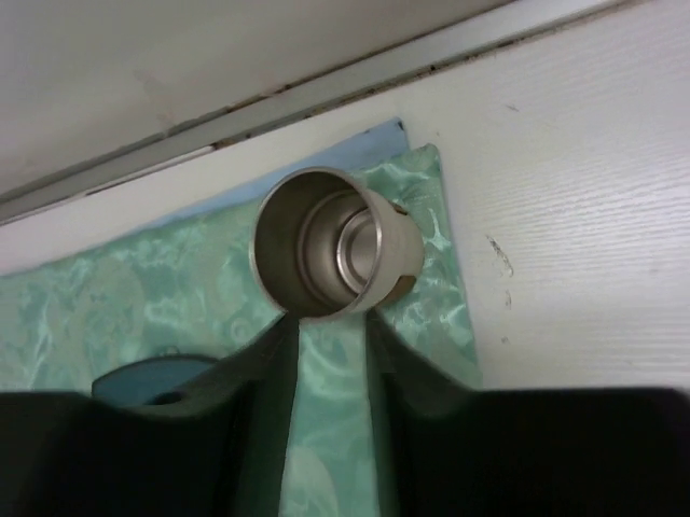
[request] Is it the spot at pixel [175, 396] or the cup @ [334, 242] that's farther from the camera?
[reply] cup @ [334, 242]
[request] Quick one: depth of the spot at pixel [327, 480], in centimetres?
[reply] 28.9
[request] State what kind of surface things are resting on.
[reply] A green cloth on a white surface
[request] which one closer to camera, the spot at pixel [316, 161] or the spot at pixel [185, 233]?
[reply] spot at pixel [316, 161]
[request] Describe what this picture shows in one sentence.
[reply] A dark two-fingered gripper is open near a metal cup on a shiny green cloth, with a dark blue rounded object partly visible at the lower left.
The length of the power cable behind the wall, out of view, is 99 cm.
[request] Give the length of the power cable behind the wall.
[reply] 99 cm
[request] What distance is the spot at pixel [622, 268] from the camera at, in centimetres?
[reply] 21.9
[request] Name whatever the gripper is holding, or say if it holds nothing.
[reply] Nothing; its jaws are open
